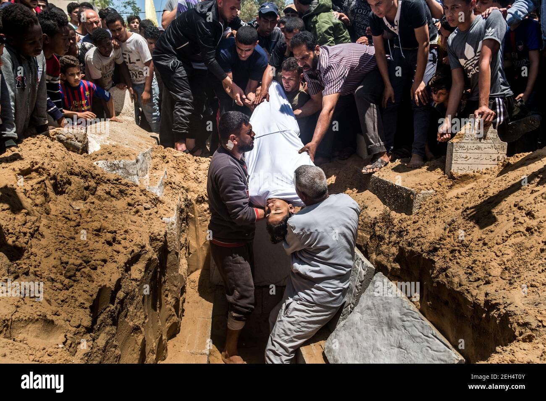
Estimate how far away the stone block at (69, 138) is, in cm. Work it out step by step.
Edge pixels: (51, 135), (87, 135)
Actual size ≈ 35.2 cm
Apparent size = 87 − 51 = 36 px
Focal length ≈ 430 px
Depth = focal length × actual size / apparent size = 430 × 35.2 / 36 = 420.4 cm
